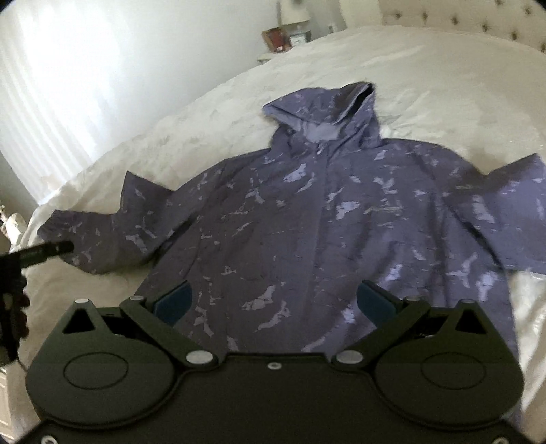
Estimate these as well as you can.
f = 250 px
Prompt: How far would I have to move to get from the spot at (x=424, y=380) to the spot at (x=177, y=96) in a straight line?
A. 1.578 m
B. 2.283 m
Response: A

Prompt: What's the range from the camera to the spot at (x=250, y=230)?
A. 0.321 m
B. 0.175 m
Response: A

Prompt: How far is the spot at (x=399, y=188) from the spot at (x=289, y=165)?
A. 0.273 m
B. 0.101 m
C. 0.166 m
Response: C

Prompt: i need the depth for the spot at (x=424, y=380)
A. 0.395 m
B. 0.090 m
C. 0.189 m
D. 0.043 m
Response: D

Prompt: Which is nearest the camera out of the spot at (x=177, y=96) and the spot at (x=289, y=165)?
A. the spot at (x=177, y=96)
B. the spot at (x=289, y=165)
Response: B

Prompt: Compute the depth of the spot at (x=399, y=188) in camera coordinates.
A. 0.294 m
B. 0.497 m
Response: A

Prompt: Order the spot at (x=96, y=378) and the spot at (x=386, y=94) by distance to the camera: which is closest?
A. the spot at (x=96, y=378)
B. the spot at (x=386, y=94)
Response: A

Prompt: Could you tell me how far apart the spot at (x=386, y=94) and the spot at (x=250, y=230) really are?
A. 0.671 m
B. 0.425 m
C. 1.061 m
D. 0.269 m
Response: B

